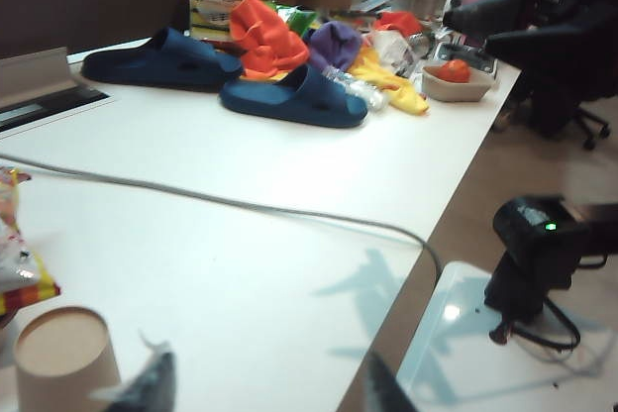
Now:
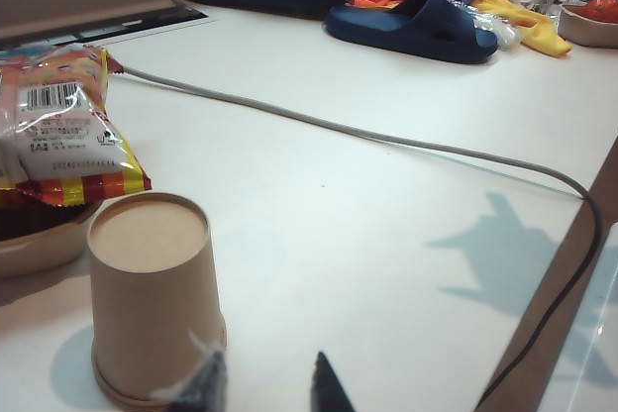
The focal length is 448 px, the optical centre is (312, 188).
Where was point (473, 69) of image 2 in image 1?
[348, 133]
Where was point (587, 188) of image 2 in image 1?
[428, 237]
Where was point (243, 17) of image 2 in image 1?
[143, 94]
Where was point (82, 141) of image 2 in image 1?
[2, 263]
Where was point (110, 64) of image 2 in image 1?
[19, 178]
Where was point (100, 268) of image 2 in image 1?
[25, 376]
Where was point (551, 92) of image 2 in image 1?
[409, 150]
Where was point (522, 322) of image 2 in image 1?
[367, 358]
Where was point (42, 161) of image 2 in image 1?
out of view
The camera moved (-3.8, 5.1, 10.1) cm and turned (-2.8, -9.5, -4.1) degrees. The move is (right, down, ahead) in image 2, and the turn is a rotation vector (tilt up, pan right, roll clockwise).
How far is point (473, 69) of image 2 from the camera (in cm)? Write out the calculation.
In image 1: (348, 133)
Lens distortion: small
Without the rotation = (348, 133) rotated by (2.8, 9.5, 4.1) degrees = (430, 114)
Parallax in y = 114 - 69 = 45 px
Pixels from centre = 114 - 188 = -74 px
Depth = (focal length * move down - pixels from centre * move ahead) / parallax = (448 * 5.1 - (-74) * 10.1) / 45 = (2284.8 - (-747.4)) / 45 = 3032.2 / 45 = 67.4 cm
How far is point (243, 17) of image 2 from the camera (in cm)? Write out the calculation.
In image 1: (143, 94)
Lens distortion: small
Without the rotation = (143, 94) rotated by (2.8, 9.5, 4.1) degrees = (230, 67)
Parallax in y = 67 - 17 = 50 px
Pixels from centre = 67 - 188 = -121 px
Depth = (focal length * move down - pixels from centre * move ahead) / parallax = (448 * 5.1 - (-121) * 10.1) / 50 = (2284.8 - (-1222.1)) / 50 = 3506.9 / 50 = 70.1 cm
